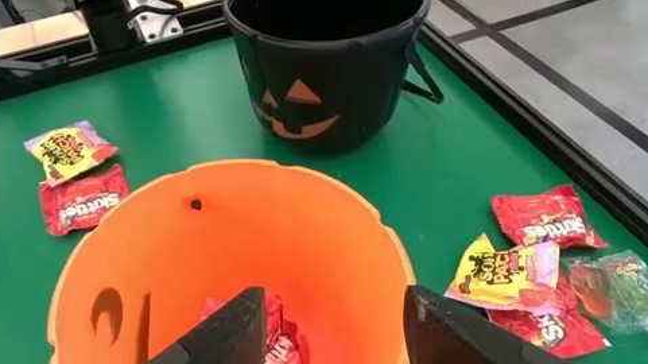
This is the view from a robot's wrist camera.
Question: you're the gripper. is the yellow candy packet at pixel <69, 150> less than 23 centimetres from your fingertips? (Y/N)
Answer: N.

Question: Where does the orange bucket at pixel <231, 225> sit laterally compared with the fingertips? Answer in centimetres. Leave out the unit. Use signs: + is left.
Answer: 5.1

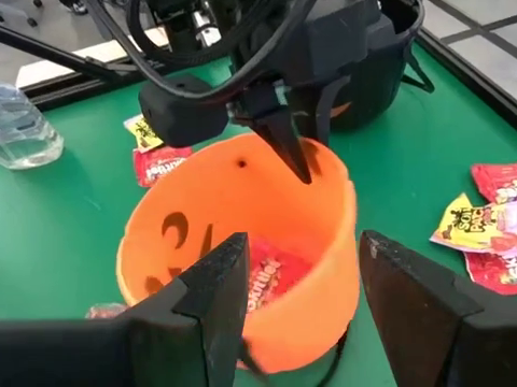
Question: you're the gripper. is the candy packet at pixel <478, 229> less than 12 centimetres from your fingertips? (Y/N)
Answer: N.

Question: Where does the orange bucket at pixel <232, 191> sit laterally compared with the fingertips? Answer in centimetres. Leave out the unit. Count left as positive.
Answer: 4.4

